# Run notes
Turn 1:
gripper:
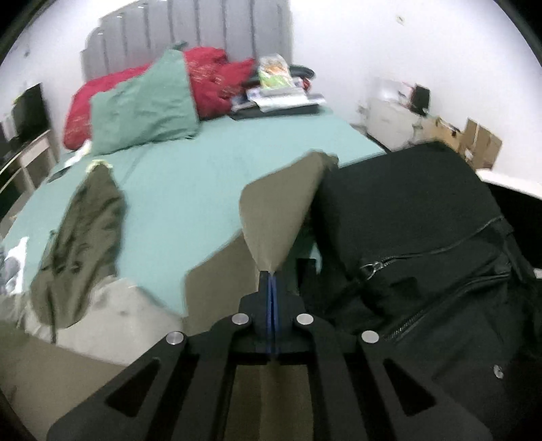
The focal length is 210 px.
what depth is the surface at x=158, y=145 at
58.7 cm.
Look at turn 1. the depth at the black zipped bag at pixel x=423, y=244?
14.9 cm.
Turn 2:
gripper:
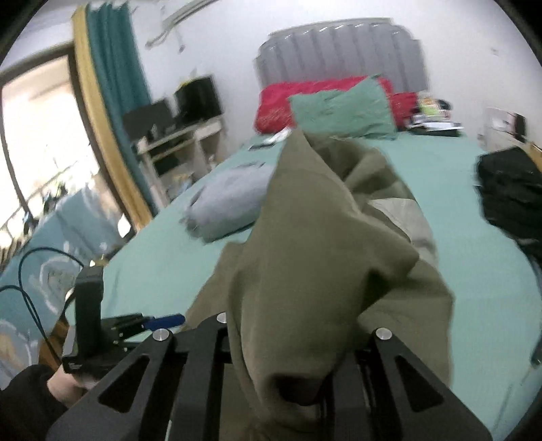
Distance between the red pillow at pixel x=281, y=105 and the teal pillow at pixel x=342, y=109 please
48.1 cm.
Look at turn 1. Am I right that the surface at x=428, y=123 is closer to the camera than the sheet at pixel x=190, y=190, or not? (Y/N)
N.
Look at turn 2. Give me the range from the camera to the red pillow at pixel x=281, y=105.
124.8 cm.
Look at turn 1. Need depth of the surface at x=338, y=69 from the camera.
114.3 cm.
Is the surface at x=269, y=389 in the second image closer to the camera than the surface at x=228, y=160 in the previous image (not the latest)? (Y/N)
Y.
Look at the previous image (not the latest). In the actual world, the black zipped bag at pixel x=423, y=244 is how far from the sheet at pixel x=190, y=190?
38.9 cm.
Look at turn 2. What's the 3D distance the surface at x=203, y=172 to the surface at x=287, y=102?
100.5 cm.
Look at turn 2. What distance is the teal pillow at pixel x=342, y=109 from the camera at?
93.0 cm.
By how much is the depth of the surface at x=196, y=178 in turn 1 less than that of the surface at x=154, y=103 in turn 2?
105.3 cm.
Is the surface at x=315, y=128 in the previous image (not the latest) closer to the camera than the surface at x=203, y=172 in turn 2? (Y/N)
Y.
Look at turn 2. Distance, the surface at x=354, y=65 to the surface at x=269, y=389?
184.4 cm.
